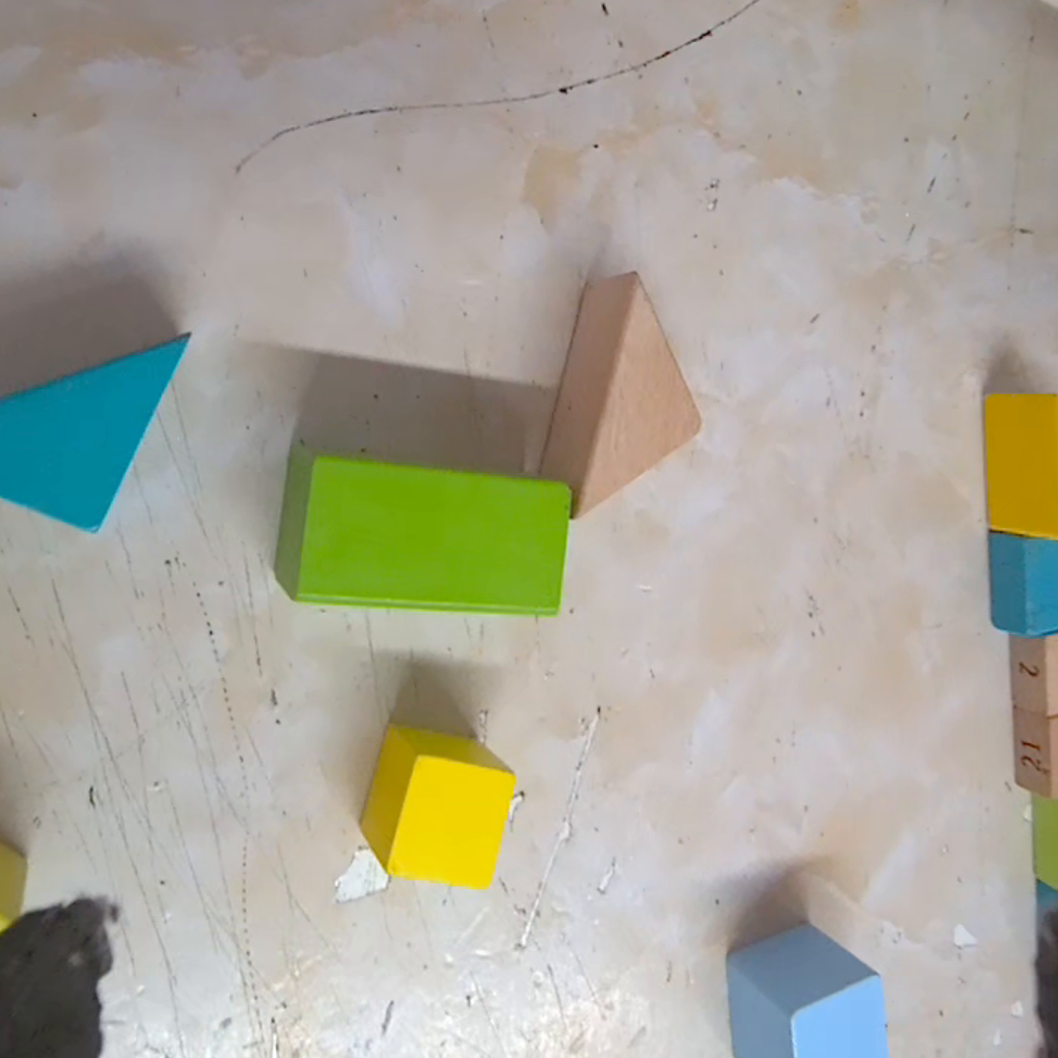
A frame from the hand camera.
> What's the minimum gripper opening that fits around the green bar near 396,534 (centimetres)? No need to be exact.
3 centimeters
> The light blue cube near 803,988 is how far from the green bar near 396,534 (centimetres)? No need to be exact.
16 centimeters
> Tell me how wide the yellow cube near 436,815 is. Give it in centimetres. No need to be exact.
3 centimeters
